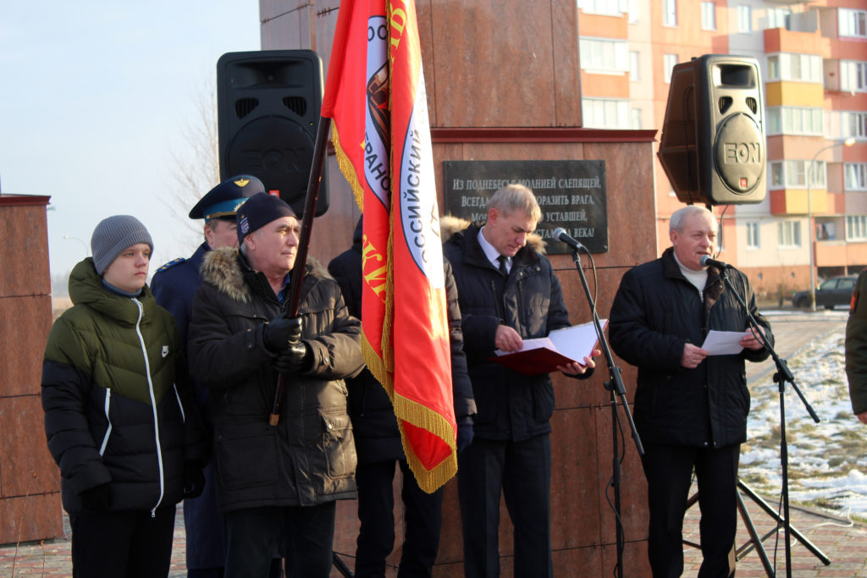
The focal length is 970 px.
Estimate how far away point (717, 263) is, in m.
5.064
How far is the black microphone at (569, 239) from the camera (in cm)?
475.8
